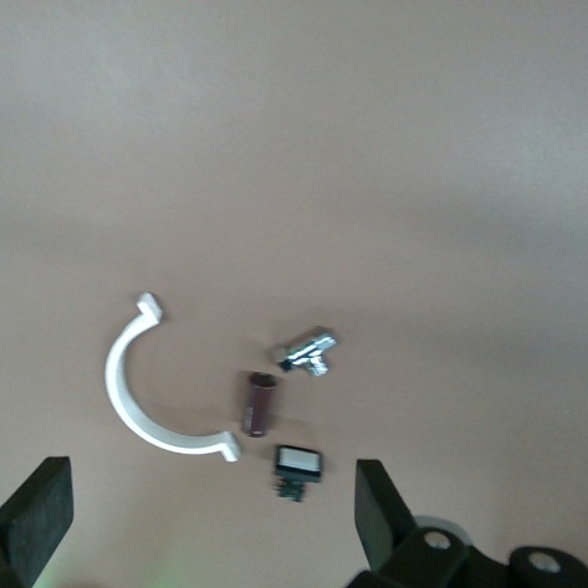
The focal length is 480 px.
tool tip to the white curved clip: 14.8 inches
